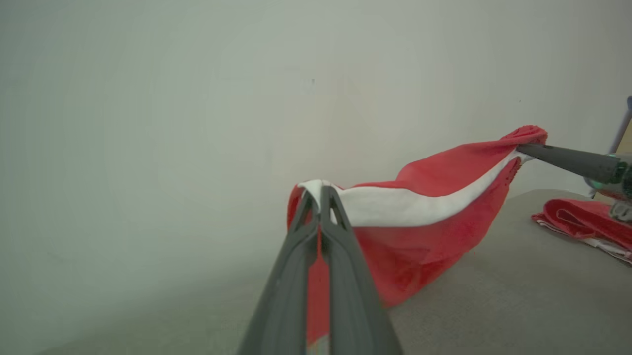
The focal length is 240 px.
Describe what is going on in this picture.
A gripper in the foreground and a second one on the right are holding up a red and white piece of fabric between them. Below is a grey surface with more red fabric folded on the right, and behind is a plain pale wall.

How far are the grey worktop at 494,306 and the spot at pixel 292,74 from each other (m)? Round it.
0.38m

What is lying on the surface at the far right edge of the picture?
It is a folded pile of red fabric with some white at its edge.

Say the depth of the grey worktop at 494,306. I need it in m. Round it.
0.25m

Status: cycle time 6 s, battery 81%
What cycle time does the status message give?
6 s

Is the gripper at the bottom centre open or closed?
It is closed, with its fingertips pinched together.

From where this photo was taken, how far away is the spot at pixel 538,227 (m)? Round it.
0.40m

